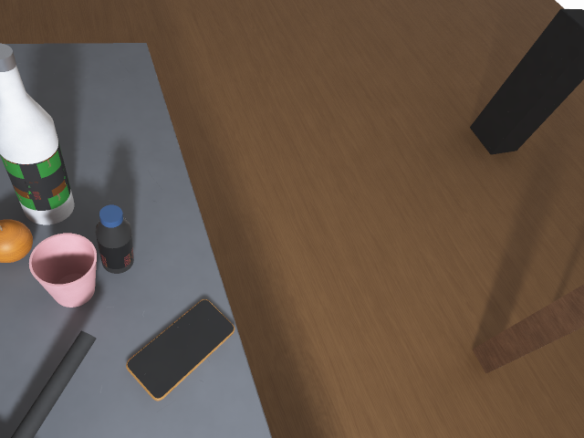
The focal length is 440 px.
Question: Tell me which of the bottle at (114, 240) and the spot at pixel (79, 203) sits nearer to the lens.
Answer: bottle at (114, 240)

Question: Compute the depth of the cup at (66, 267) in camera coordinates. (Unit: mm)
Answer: 661

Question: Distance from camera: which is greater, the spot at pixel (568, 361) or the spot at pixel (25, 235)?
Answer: spot at pixel (568, 361)

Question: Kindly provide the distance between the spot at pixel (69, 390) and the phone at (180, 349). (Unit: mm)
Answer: 151

